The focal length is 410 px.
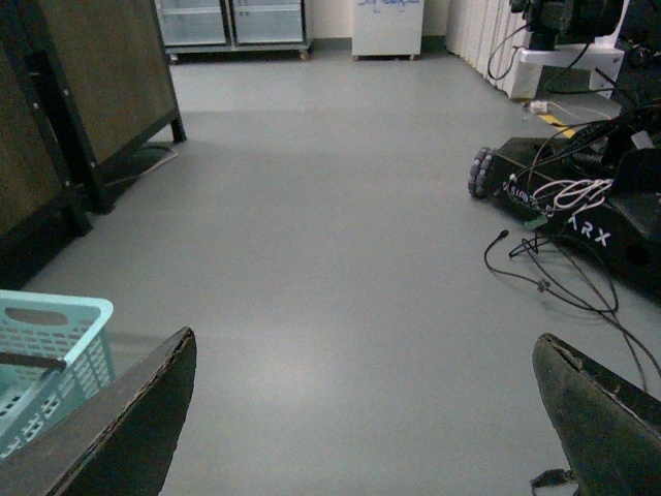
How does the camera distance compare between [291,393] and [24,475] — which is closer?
[24,475]

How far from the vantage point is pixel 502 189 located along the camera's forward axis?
45.19 inches

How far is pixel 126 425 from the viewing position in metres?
0.07

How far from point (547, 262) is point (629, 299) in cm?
18.0

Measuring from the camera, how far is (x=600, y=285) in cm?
89.6

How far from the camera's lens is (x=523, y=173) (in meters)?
1.07

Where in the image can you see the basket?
(62, 315)

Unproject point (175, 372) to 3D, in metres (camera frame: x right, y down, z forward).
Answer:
(-0.032, 0.025, 0.085)

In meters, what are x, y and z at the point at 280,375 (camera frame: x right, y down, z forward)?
(-0.090, 0.219, 0.734)

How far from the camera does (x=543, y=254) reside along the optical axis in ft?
3.32

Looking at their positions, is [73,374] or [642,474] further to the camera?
[73,374]

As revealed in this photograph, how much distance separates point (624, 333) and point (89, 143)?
138.6cm

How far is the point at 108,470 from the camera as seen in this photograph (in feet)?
0.22

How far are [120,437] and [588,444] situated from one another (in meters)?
0.09

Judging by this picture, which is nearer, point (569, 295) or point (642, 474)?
point (642, 474)

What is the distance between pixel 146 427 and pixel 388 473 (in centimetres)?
59.5

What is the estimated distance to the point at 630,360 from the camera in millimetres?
724

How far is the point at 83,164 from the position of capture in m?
1.16
